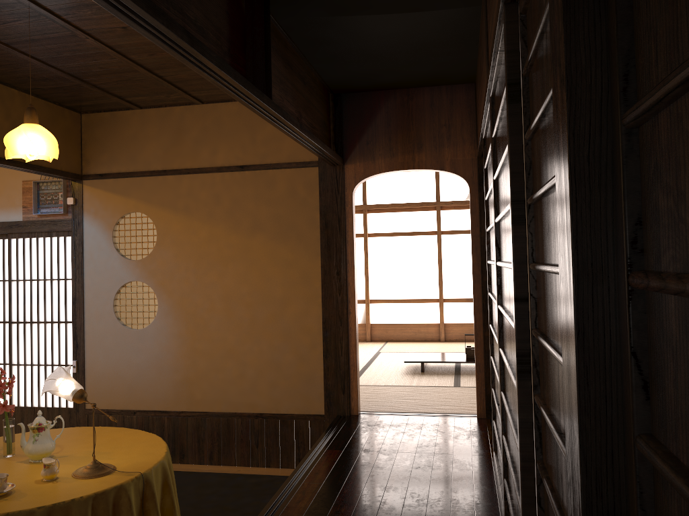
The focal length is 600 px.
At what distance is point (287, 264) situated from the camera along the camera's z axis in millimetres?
4880

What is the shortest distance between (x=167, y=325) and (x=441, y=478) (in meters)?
2.75

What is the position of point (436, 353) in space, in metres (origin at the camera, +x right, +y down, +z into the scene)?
(1.07, 1.32, 6.95)

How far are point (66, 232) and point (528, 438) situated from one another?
4.69 meters

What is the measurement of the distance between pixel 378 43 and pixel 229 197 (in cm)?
193

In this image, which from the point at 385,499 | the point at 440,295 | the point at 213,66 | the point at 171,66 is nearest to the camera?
the point at 213,66

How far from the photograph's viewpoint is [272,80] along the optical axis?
11.0 ft

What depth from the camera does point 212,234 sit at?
16.5 ft

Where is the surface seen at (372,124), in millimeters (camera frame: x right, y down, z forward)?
(224, -931, 4776)

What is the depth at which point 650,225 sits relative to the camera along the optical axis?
68 centimetres

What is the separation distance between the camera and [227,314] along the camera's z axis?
16.3 feet

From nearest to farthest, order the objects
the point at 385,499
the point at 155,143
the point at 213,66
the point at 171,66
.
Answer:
the point at 213,66, the point at 385,499, the point at 171,66, the point at 155,143

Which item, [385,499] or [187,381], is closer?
[385,499]

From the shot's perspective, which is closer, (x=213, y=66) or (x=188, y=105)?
(x=213, y=66)

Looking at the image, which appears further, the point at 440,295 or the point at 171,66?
the point at 440,295

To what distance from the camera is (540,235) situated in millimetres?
1626

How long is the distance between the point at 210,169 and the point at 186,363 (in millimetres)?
1646

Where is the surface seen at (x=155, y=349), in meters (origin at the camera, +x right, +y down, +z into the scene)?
(-1.62, 0.93, 5.09)

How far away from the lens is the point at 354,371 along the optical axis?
4.75 m

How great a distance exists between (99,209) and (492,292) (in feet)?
11.6

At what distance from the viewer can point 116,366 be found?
5152 millimetres

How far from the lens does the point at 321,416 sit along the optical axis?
15.7 ft

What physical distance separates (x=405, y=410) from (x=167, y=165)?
2870 millimetres
